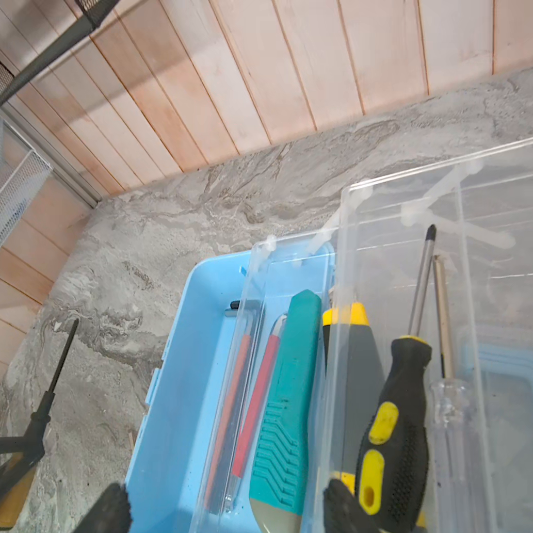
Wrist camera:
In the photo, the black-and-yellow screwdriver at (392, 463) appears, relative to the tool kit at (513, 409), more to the left.
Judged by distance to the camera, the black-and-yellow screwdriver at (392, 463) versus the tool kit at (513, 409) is closer.
